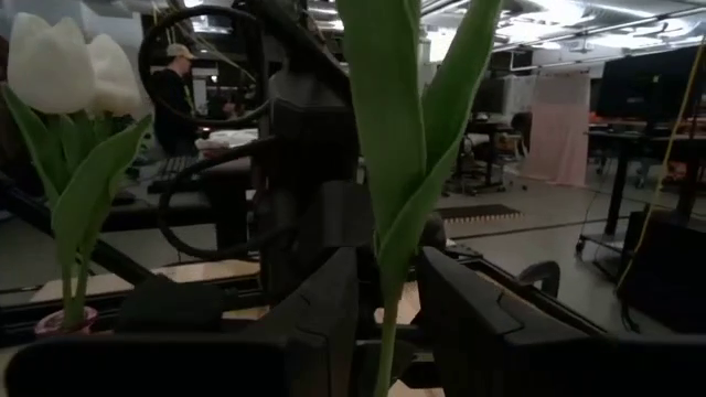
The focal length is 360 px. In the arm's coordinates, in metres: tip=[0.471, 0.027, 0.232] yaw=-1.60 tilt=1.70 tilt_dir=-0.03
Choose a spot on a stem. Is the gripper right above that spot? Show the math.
Stem: at (391, 307)
Where the gripper would land: (390, 260)
Offset right in the image ≈ 0.000 m
Offset up in the image ≈ -0.001 m
Image right, in the arm's axes = (cos(yaw), sin(yaw)) = (cos(-1.60), sin(-1.60)) = (-0.029, -1.000)
Image up, in the arm's axes = (-sin(yaw), cos(yaw)) = (1.000, -0.029)
Move = offset right * image right + offset up * image up = 0.000 * (-0.029, -1.000) + (-0.001) * (1.000, -0.029) = (-0.001, 0.000) m
New position = tip + move = (0.471, 0.027) + (-0.001, 0.000) = (0.470, 0.027) m
Length of the move = sqrt((-0.001)^2 + 0.000^2) = 0.001 m
Lined up (within 0.02 m)? 0.001 < 0.02, so yes
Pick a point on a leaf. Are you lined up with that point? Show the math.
Leaf: at (381, 40)
Where the gripper would land: (390, 260)
Offset right in the image ≈ -0.005 m
Offset up in the image ≈ -0.008 m, ignoring height (the point only appears above the landing spot because of the viewpoint)
Image right, in the arm's axes = (cos(yaw), sin(yaw)) = (cos(-1.60), sin(-1.60)) = (-0.029, -1.000)
Image up, in the arm's axes = (-sin(yaw), cos(yaw)) = (1.000, -0.029)
Move = offset right * image right + offset up * image up = -0.005 * (-0.029, -1.000) + (-0.008) * (1.000, -0.029) = (-0.008, 0.005) m
New position = tip + move = (0.471, 0.027) + (-0.008, 0.005) = (0.463, 0.032) m
Length of the move = sqrt((-0.008)^2 + 0.005^2) = 0.009 m
Lined up (within 0.02 m)? 0.009 < 0.02, so yes
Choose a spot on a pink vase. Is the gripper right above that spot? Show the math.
Pink vase: at (50, 326)
Where the gripper would land: (390, 260)
Offset right in the image ≈ -0.217 m
Offset up in the image ≈ 0.109 m, ignoring height (the point only appears below the landing spot because of the viewpoint)
Image right, in the arm's axes = (cos(yaw), sin(yaw)) = (cos(-1.60), sin(-1.60)) = (-0.029, -1.000)
Image up, in the arm's axes = (-sin(yaw), cos(yaw)) = (1.000, -0.029)
Move = offset right * image right + offset up * image up = -0.217 * (-0.029, -1.000) + 0.109 * (1.000, -0.029) = (0.115, 0.214) m
New position = tip + move = (0.471, 0.027) + (0.115, 0.214) = (0.586, 0.241) m
Length of the move = sqrt(0.115^2 + 0.214^2) = 0.243 m
Lined up (within 0.02 m)? 0.243 >= 0.02, so no
